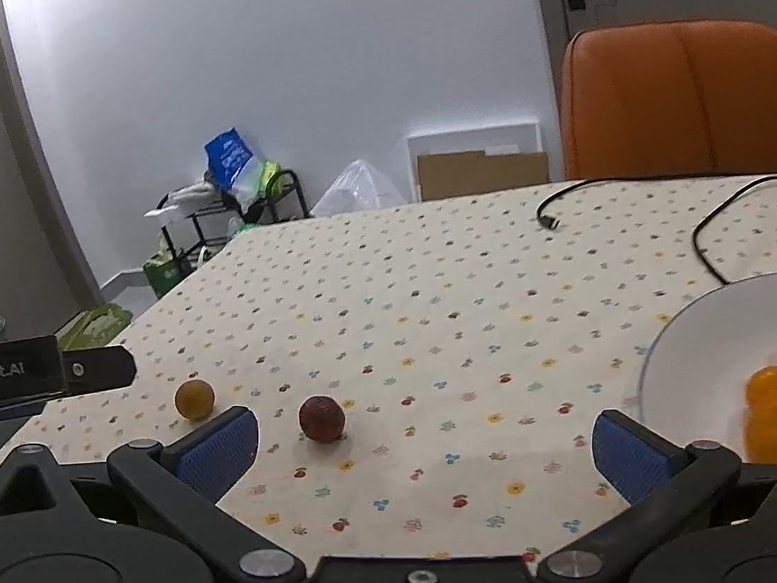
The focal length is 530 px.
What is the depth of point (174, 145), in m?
2.066
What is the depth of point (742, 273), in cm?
32.3
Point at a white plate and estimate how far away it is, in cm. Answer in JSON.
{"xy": [702, 360], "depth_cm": 23.1}
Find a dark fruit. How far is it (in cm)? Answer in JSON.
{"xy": [320, 417], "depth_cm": 27.1}
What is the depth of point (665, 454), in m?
0.092
